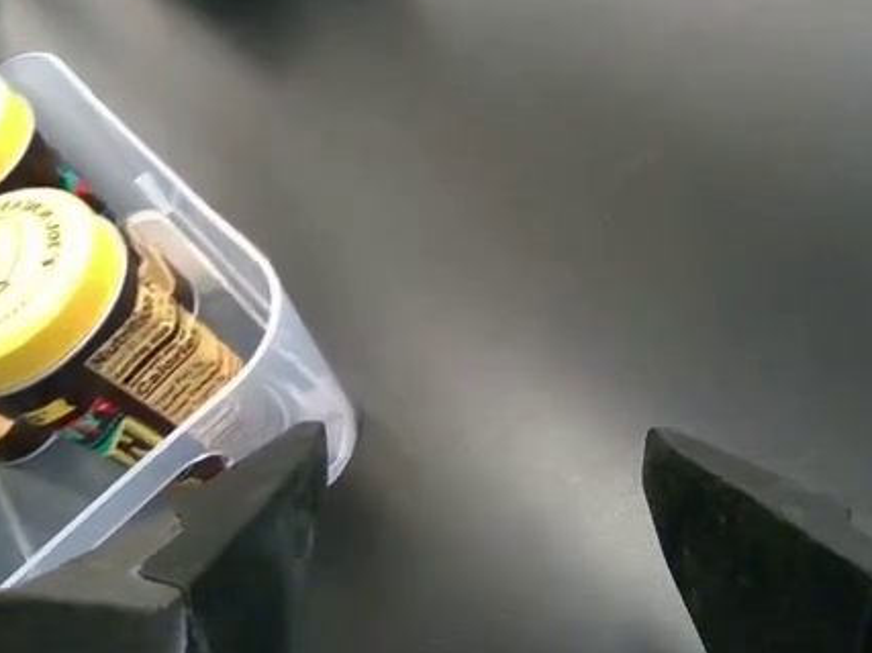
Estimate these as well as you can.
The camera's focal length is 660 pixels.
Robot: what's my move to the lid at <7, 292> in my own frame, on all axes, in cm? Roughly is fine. 10 centimetres left, 2 centimetres up and 4 centimetres forward
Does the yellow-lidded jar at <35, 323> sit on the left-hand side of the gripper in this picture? yes
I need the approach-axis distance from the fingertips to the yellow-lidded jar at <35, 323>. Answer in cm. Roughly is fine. 3 centimetres
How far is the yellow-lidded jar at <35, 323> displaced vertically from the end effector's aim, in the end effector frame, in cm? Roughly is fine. 1 centimetre up
